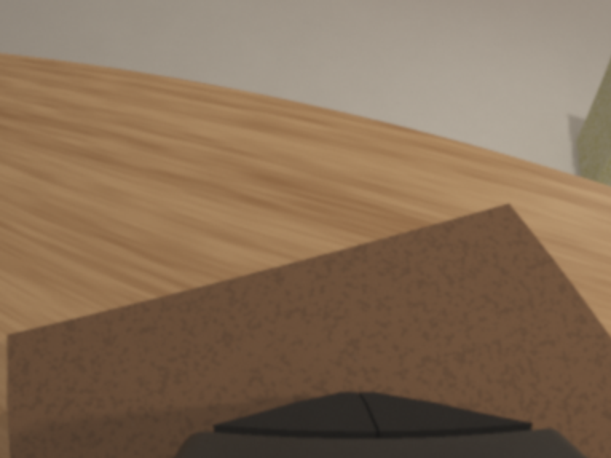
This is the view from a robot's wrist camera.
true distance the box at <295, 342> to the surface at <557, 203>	22.6 cm
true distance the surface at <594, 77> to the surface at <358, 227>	264.2 cm
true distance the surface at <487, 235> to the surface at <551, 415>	9.2 cm
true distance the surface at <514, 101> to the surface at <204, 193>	204.8 cm
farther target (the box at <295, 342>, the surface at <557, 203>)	the surface at <557, 203>
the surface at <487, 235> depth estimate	21.7 cm
